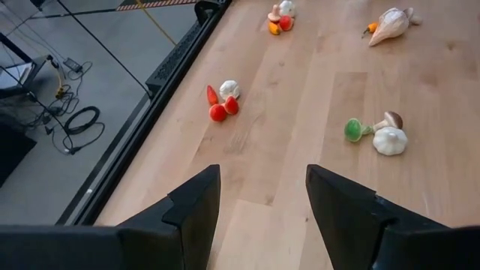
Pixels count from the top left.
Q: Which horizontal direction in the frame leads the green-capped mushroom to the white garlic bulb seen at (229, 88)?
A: left
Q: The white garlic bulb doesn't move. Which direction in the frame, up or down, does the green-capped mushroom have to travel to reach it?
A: up
